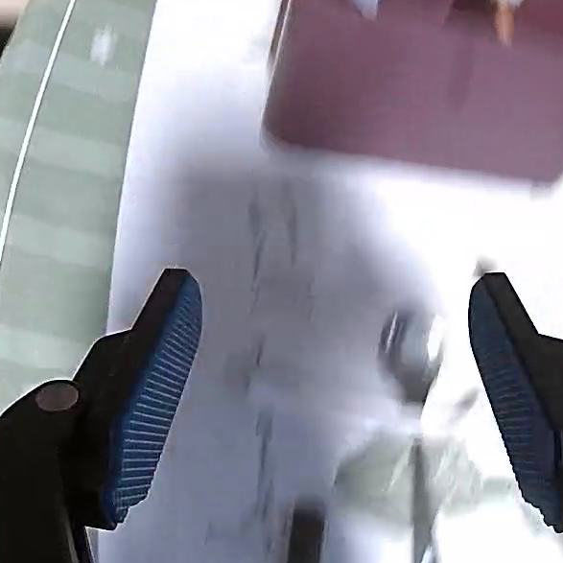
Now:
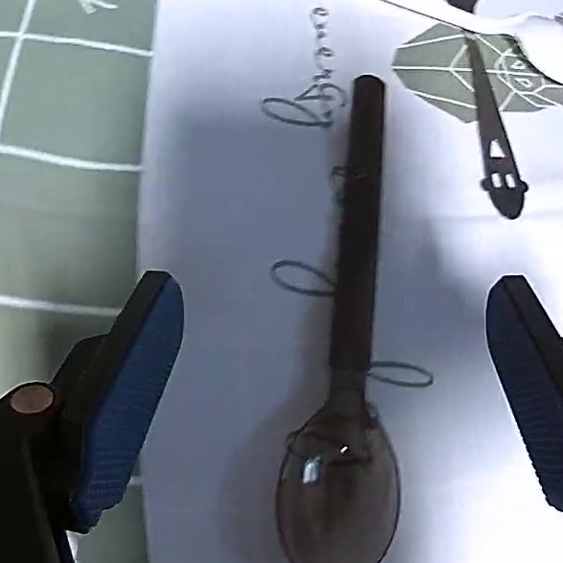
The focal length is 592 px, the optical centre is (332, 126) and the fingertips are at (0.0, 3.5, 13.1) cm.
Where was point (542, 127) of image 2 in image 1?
[476, 526]
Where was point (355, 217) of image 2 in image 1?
out of view
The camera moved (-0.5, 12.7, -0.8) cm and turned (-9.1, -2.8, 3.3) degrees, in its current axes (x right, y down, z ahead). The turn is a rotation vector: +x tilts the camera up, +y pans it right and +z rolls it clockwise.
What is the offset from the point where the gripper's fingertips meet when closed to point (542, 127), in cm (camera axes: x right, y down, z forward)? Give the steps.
Same point in image 1: (476, 526)
Lens distortion: too large to triangulate
Depth: about 22.4 cm
Right of the camera: about 8.3 cm
Down from the camera: about 0.0 cm
Offset = (right, down, depth) - fingertips = (8.3, 0.0, 22.4) - (0.0, 3.5, 13.1) = (8.3, -3.5, 9.3) cm
If I closed now, would that point be between the fingertips? no
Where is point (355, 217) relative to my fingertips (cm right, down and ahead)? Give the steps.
Same point in image 1: out of view, so can't triangulate
Depth: about 18.8 cm
Right of the camera = (x - centre x) * depth / focal length = (355 - 332) * 18.8 / 592 = 0.7 cm
Down from the camera = (y - centre y) * depth / focal length = (217 - 126) * 18.8 / 592 = 2.9 cm
Offset = (right, down, depth) - fingertips = (0.7, 2.9, 18.8) - (0.0, 3.5, 13.1) = (0.7, -0.6, 5.7) cm
If I closed now, would that point be between the fingertips? no
